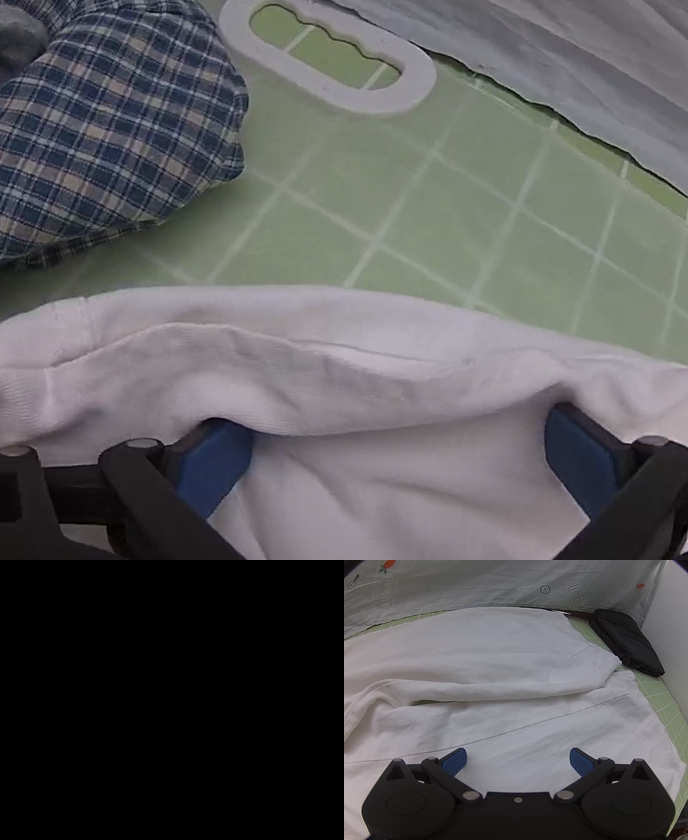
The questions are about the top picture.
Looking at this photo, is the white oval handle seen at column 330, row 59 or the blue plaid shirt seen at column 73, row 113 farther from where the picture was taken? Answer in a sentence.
Of the white oval handle seen at column 330, row 59 and the blue plaid shirt seen at column 73, row 113, the one farther from the camera is the white oval handle.

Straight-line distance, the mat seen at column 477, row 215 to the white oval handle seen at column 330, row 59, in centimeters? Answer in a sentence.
Going straight from the mat seen at column 477, row 215 to the white oval handle seen at column 330, row 59 covers 8.8 cm.

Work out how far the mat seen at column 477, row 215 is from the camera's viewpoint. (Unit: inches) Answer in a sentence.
The distance between the lens and the mat seen at column 477, row 215 is 8.1 in.

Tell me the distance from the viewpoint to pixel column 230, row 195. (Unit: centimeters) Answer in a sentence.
Pixel column 230, row 195 sits 19.1 cm from the camera.

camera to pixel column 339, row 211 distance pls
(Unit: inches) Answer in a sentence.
Pixel column 339, row 211 has a depth from the camera of 7.7 in.

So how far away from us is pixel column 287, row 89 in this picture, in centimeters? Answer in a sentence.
The range from the camera to pixel column 287, row 89 is 21.4 cm.

